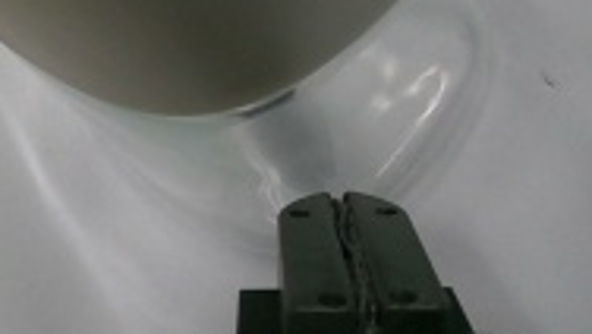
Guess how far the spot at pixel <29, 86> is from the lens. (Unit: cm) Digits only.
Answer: 16.5
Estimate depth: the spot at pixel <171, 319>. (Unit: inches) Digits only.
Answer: 5.5
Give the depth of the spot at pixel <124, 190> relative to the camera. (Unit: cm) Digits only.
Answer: 15.2
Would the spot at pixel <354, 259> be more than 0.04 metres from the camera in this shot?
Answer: Yes
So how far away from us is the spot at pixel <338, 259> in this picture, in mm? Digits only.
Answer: 89
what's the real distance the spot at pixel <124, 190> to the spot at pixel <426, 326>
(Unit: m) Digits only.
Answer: 0.093
